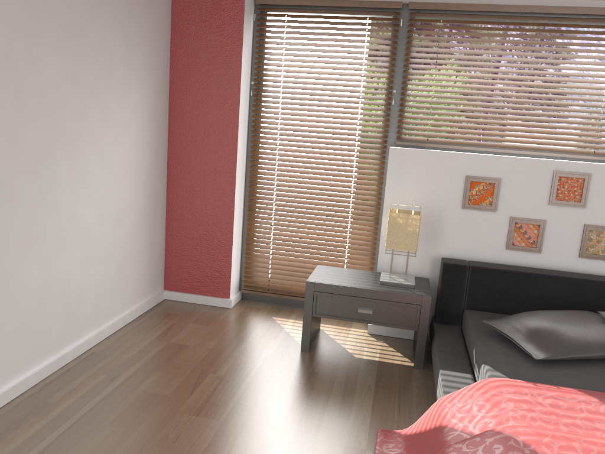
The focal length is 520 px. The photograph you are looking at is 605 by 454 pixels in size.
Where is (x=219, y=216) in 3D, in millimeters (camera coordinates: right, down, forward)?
(-570, -75, 3597)

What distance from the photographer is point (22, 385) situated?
2.37m

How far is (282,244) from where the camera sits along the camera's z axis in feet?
12.2

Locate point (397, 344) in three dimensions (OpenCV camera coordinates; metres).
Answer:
(0.59, 0.73, 3.26)

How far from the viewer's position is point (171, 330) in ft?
10.6

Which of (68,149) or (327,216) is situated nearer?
(68,149)

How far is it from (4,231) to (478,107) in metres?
2.78

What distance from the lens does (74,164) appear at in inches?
102

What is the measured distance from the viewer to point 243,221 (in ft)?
12.4

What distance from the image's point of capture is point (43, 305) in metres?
2.48

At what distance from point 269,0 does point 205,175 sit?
4.03 feet

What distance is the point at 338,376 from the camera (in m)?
2.77

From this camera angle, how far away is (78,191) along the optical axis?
8.71 feet

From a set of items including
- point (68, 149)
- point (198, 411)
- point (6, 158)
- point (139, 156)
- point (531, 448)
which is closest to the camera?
point (531, 448)

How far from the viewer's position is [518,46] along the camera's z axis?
3.23 metres

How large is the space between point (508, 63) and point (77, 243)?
2738 millimetres

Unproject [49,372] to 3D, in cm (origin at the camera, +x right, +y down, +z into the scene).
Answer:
(-123, 71, 255)

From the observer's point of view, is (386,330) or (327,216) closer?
(386,330)

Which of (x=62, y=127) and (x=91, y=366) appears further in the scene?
(x=91, y=366)

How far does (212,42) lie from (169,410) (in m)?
2.28

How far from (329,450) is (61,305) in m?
1.50

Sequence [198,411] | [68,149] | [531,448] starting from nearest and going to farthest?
1. [531,448]
2. [198,411]
3. [68,149]

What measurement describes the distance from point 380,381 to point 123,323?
159 centimetres
